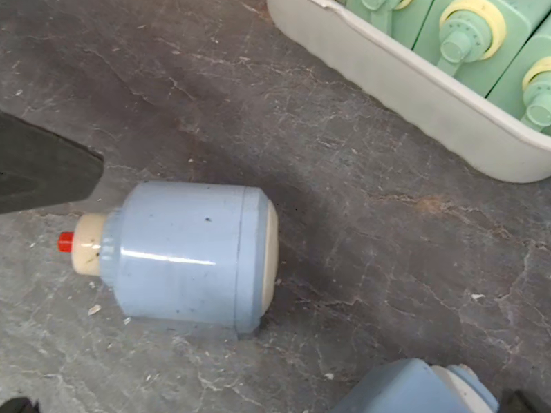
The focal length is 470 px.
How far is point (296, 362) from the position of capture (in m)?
0.254

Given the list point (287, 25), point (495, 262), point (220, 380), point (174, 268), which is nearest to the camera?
point (174, 268)

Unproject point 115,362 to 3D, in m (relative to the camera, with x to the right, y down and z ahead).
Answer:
(-0.084, 0.075, 0.249)

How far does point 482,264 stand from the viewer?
280mm

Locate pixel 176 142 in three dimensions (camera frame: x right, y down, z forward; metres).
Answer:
(-0.063, -0.039, 0.293)

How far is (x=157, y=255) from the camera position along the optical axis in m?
0.186

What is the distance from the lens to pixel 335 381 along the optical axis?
25.3cm

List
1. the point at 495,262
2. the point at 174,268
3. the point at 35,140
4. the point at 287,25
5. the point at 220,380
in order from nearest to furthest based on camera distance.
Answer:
the point at 35,140 → the point at 174,268 → the point at 220,380 → the point at 495,262 → the point at 287,25

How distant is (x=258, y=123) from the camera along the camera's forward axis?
0.302 metres

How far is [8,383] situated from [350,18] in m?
0.256

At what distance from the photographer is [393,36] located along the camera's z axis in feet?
0.976

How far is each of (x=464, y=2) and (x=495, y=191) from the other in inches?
4.39

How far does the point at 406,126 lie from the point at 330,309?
12.6 centimetres

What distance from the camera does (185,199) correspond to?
7.65 inches

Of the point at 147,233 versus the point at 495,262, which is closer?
the point at 147,233

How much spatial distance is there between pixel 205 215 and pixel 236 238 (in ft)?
0.051

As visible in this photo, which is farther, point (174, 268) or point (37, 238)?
point (37, 238)

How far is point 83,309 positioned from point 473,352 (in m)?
0.215

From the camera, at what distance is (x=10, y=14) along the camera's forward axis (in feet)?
1.046

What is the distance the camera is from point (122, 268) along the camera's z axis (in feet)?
0.606

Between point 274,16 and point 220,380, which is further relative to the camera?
point 274,16

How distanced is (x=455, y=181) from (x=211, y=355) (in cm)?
17.9

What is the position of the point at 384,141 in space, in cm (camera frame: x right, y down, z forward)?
(7.1, -4.1, 30.4)
